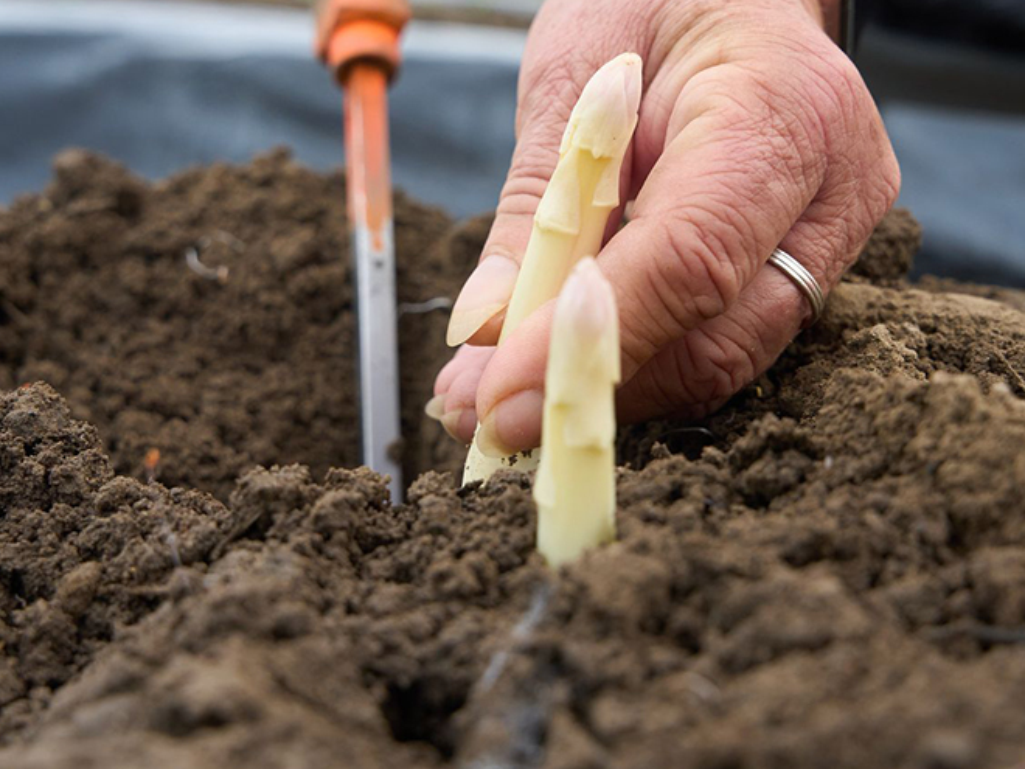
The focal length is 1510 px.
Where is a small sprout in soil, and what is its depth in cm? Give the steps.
Location: (570, 218)
Edge pixels: (466, 485), (626, 53)
Span in pixels = √((626 - 466)² + (485 - 53)²) = 461 px
Real span ≈ 10.0 cm
Distance from the camera = focal length × real span / span in pixels = 1510 × 10.0 / 461 = 32.8 cm
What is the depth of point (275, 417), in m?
0.47
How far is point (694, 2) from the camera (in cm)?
37.7
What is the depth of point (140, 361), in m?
0.48
